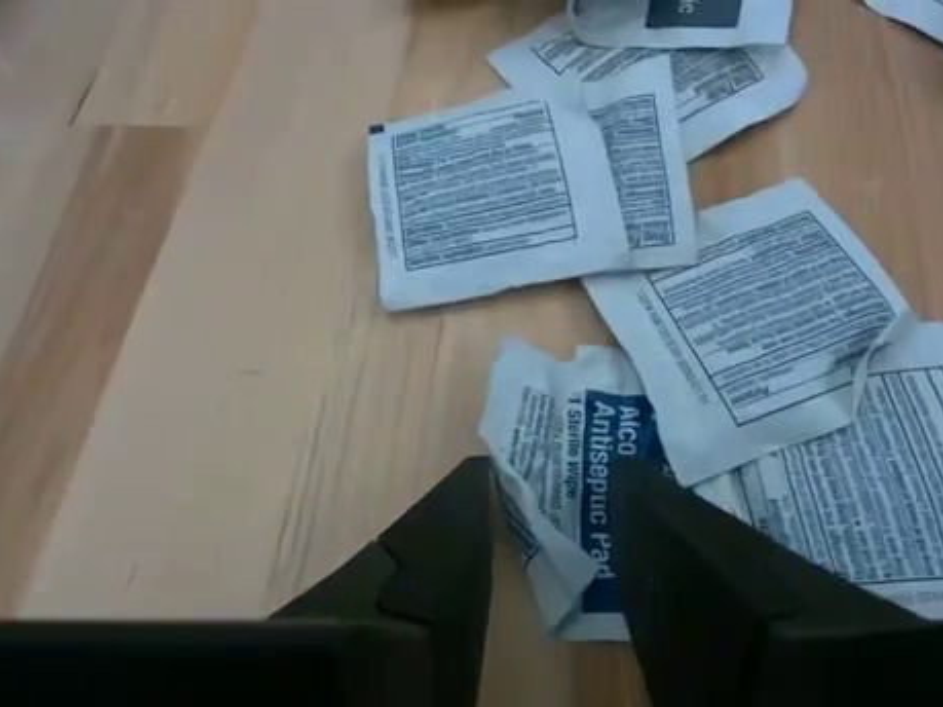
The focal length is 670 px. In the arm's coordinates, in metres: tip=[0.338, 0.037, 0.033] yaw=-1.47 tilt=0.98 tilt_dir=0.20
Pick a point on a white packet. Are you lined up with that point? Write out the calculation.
White packet: pixel (750, 329)
Where the gripper would land if it went straight down: (555, 494)
Gap right in the picture ~ 0.037 m
Gap up in the picture ~ 0.027 m
Picture right, in the arm's axes = (cos(yaw), sin(yaw)) = (cos(-1.47), sin(-1.47)) = (0.101, -0.995)
Picture up, in the arm's axes = (-sin(yaw), cos(yaw)) = (0.995, 0.101)
Move = gap right * picture right + gap up * picture up = 0.037 * (0.101, -0.995) + 0.027 * (0.995, 0.101) = (0.031, -0.034) m
New position = tip + move = (0.338, 0.037) + (0.031, -0.034) = (0.369, 0.003) m
Length of the move = sqrt(0.031**2 + (-0.034)**2) = 0.046 m
Lined up (within 0.02 m)? 0.046 >= 0.02, so no
